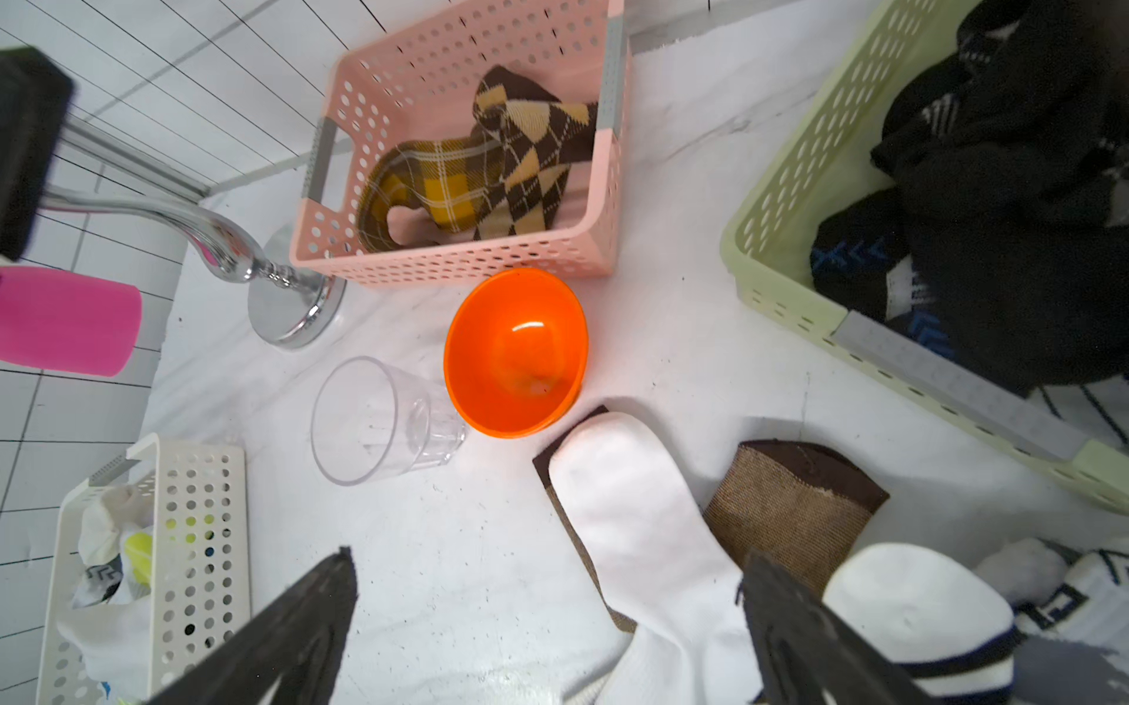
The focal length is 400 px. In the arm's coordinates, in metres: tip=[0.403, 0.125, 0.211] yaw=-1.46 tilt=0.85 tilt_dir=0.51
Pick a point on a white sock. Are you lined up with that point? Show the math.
White sock: at (635, 506)
Spot straight below the gripper: (662, 522)
Error right in the image ≈ -0.018 m
Error up in the image ≈ 0.008 m
Image right, in the arm's axes = (cos(yaw), sin(yaw)) = (cos(-1.46), sin(-1.46)) = (0.111, -0.994)
Image up, in the arm's axes = (-sin(yaw), cos(yaw)) = (0.994, 0.111)
Move = error right · image right + error up · image up = -0.018 · (0.111, -0.994) + 0.008 · (0.994, 0.111) = (0.006, 0.019) m
New position = tip + move = (0.403, 0.125) + (0.006, 0.019) = (0.409, 0.144) m
Length of the move = √(0.006² + 0.019²) = 0.01992 m
Lined up (within 0.02 m)? 0.01992 < 0.02, so yes
